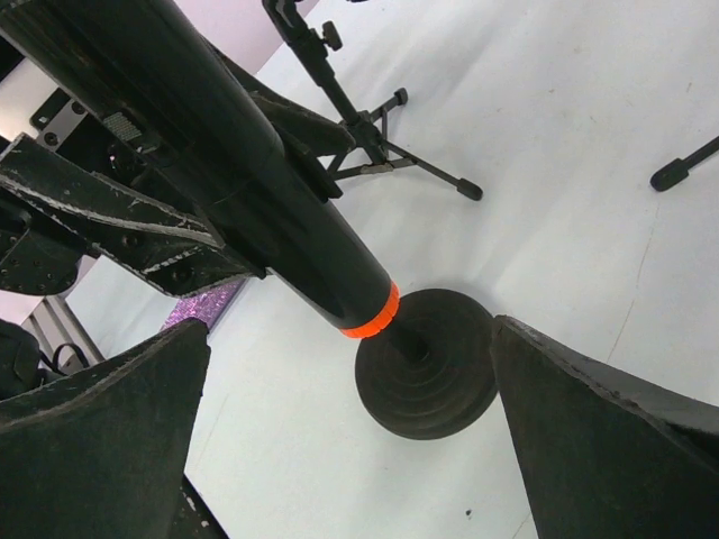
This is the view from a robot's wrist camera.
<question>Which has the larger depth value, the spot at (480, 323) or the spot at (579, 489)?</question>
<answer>the spot at (480, 323)</answer>
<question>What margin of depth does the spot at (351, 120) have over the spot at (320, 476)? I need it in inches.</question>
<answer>3.4 inches</answer>
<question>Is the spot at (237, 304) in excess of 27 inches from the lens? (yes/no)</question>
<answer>no</answer>
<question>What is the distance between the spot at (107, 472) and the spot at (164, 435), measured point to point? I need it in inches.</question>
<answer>1.0 inches</answer>
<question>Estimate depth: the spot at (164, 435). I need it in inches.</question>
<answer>4.4 inches</answer>
